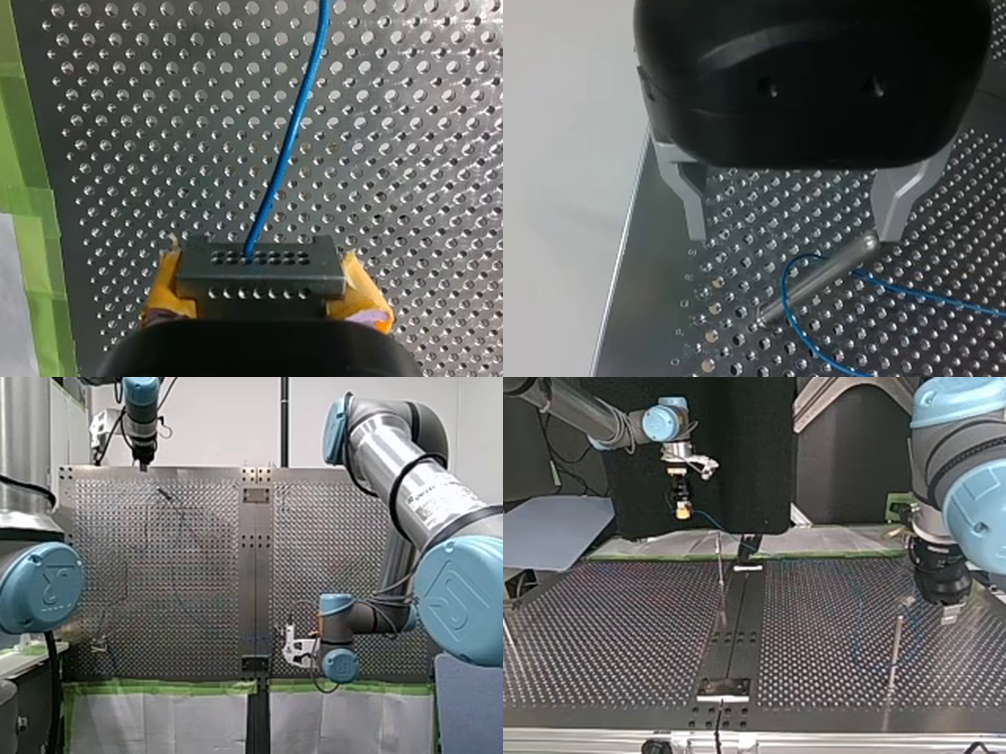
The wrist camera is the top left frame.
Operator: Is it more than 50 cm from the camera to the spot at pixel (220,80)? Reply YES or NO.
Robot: NO
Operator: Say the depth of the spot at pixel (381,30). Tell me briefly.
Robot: Roughly 32.9 cm.
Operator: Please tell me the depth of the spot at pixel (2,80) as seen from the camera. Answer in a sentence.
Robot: It's about 36.8 cm away.
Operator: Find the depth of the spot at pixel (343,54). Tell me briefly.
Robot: 33.7 cm from the camera.
